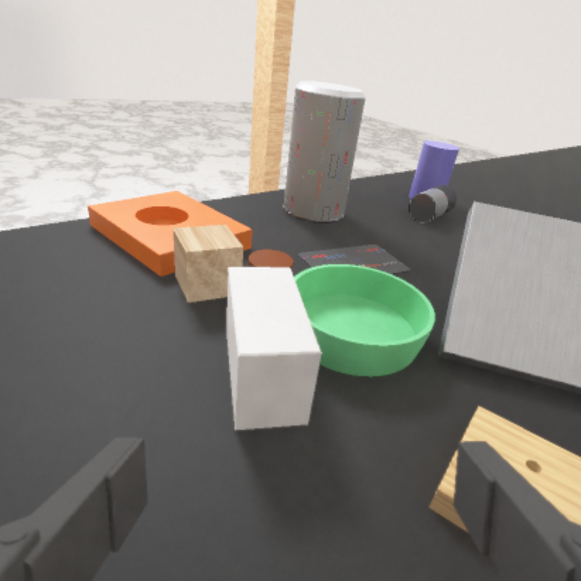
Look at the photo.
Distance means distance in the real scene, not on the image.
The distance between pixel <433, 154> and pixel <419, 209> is 8.8 centimetres.
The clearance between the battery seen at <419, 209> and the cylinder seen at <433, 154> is 1.4 centimetres.
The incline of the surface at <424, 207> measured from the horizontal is 90 degrees.
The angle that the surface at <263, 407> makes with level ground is 90 degrees.
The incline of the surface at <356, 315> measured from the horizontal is 0 degrees.
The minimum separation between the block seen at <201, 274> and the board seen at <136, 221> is 0.5 centimetres.
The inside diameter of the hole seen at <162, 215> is 4.3 centimetres.
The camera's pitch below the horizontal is 31 degrees.
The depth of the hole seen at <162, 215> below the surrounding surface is 1.2 centimetres.
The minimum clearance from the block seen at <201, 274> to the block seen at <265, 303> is 4.0 centimetres.
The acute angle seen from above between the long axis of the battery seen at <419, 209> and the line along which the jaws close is 52 degrees.
